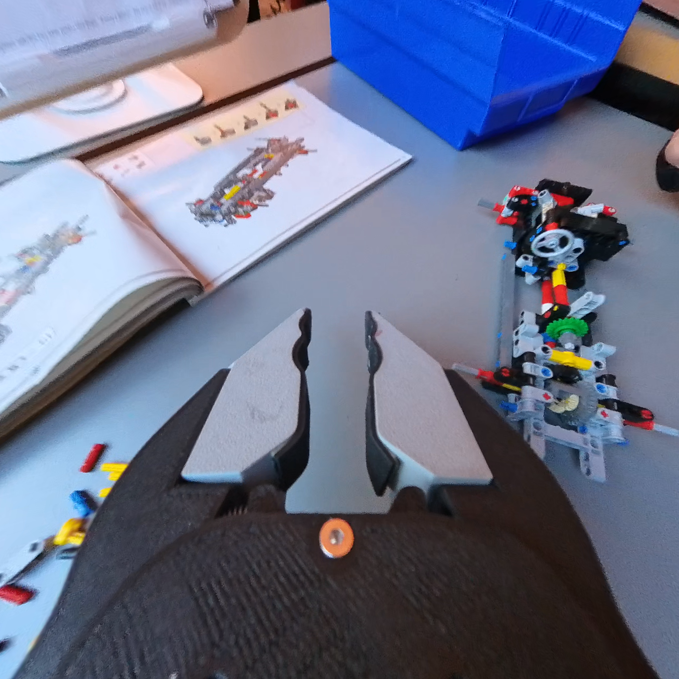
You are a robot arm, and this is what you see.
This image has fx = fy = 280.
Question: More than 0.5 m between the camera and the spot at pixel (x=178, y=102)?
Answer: no

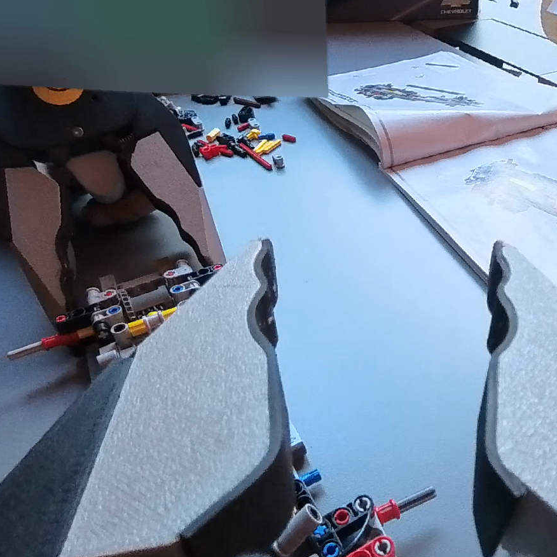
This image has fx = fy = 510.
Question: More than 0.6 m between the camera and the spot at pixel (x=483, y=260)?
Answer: no

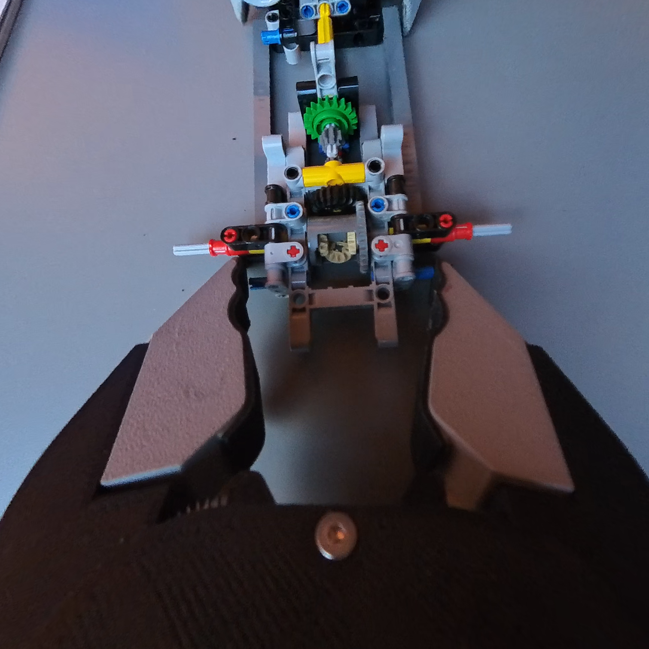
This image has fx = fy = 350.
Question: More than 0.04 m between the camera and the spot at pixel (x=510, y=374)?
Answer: yes

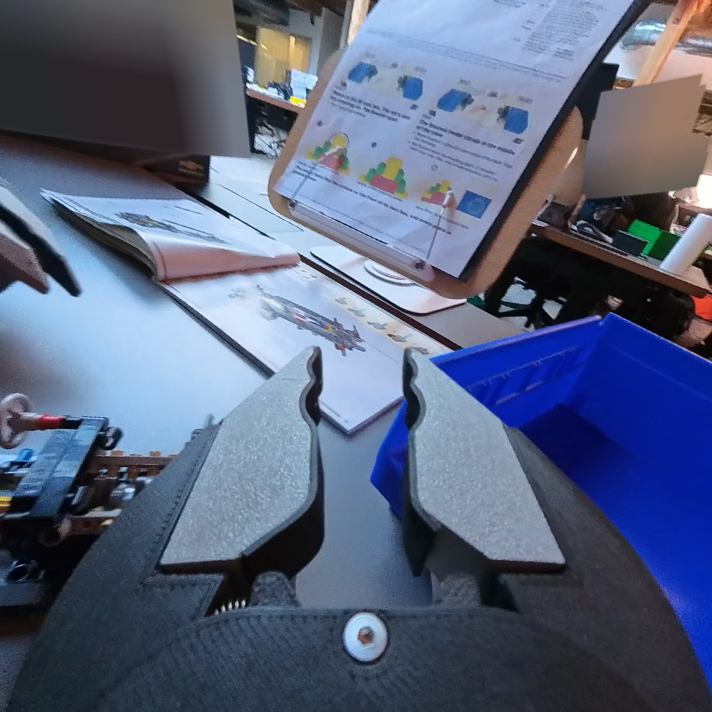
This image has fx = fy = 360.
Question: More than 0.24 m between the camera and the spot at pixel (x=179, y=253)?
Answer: yes

